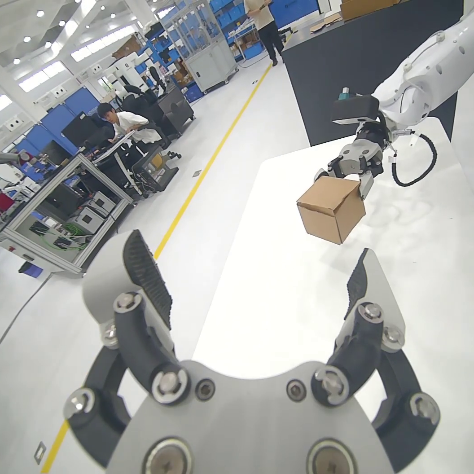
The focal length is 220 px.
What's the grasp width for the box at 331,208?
Approximately 10.7 centimeters

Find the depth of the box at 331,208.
Approximately 34.0 centimeters

